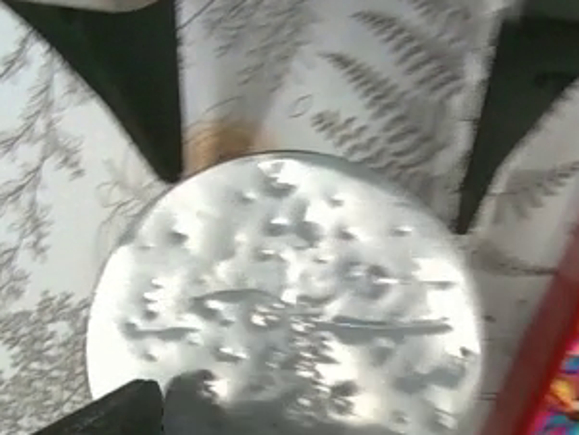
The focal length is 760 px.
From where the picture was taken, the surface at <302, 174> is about 164 millimeters away.
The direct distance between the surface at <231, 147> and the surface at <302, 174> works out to 113 millimeters.
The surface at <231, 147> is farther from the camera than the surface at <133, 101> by 62 millimeters.
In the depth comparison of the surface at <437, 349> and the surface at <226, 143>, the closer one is the surface at <437, 349>.
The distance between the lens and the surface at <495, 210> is 258 millimeters.
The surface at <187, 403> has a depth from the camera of 161 millimeters.
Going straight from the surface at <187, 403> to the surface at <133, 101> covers 88 millimeters.
